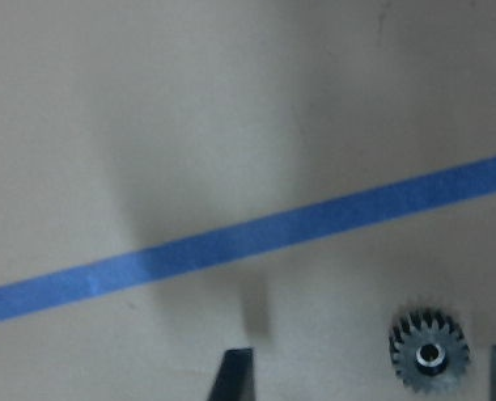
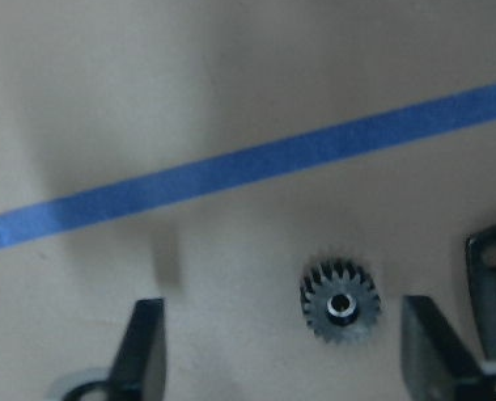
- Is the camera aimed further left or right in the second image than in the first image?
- Right.
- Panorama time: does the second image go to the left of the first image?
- No.
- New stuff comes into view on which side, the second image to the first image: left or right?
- Left.
